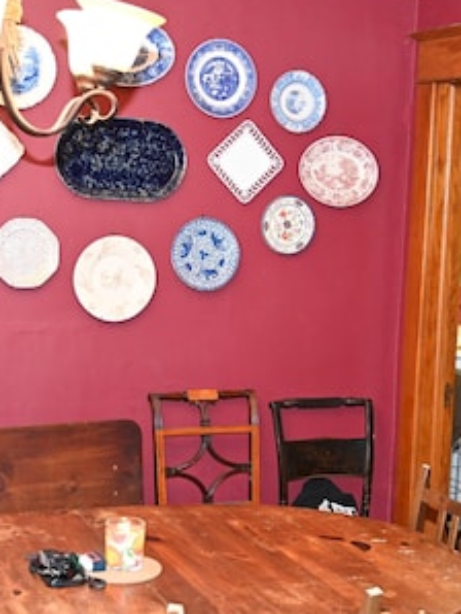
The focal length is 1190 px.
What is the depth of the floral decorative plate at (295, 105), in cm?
434.0
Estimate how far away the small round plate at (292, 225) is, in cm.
437.9
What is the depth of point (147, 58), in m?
4.10
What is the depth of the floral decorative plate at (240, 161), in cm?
428.5
